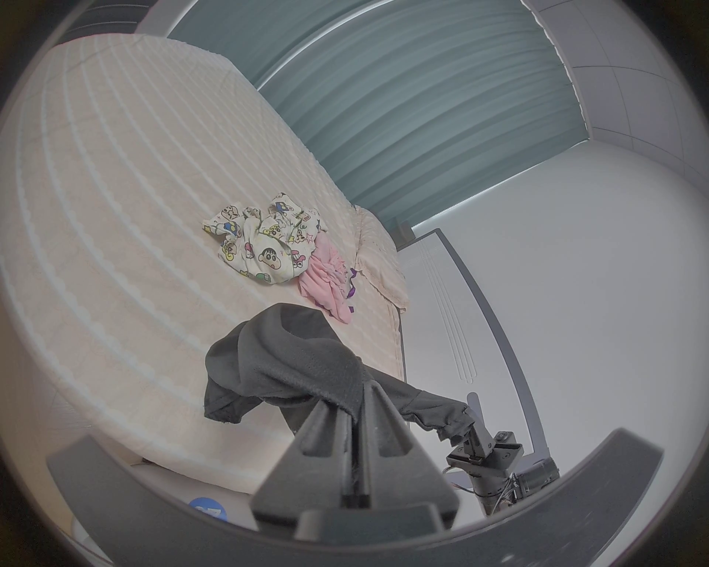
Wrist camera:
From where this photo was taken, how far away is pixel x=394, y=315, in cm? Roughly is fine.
Around 97 centimeters.
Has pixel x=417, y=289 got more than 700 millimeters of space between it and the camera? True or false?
True.
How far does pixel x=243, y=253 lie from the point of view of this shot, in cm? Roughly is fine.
Around 36 centimeters.
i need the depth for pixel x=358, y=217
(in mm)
Around 1223 millimeters.
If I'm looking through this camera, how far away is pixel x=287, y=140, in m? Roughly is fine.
Around 0.86 meters.
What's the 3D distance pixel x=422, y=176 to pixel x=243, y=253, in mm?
Around 1585 millimeters.
